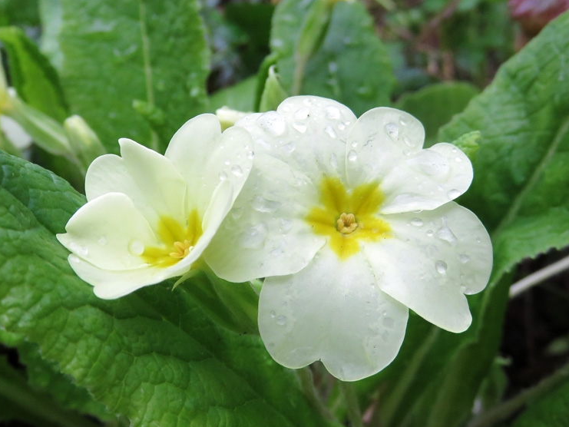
How wide is the flower petal at (332, 319), for grasping purposes? Tell me briefly.
0.015m

What width must the gripper clear to close on the green leaf at (337, 54)? Tell me briefly.
Maybe 0.030m.

Depth comparison between the yellow flower center at (349, 216) and the green leaf at (337, 54): which is farther? Tell me briefly.
The green leaf.

Give the depth of the flower petal at (332, 319) relative to the camera. Tell me briefly.
That's 0.078m.

How far from the green leaf at (337, 54) is the flower petal at (332, 319)? Tell me briefly.
About 0.092m.

